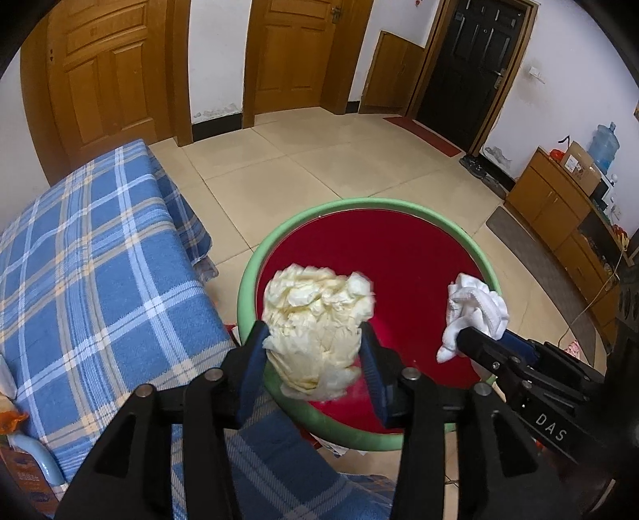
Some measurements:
Q1. how much further back is the point at column 418, row 138 compared to the point at column 296, row 177
[inches]
A1. 28.3 inches.

Q2. Along the camera's viewing axis, how much farther is the point at column 350, row 74 than the point at column 265, row 213 in inches?
A2. 22.3 inches.

Q3. What distance is the point at column 250, row 327 from the camera at in inches?
A3. 6.0 inches.

Q4. Of the point at column 308, row 261 and the point at column 455, row 132, which lies nearer to the camera?
A4. The point at column 308, row 261.

Q5. Let me check the distance from the point at column 296, row 177 to the point at column 265, row 213. [inches]
A5. 11.9 inches.

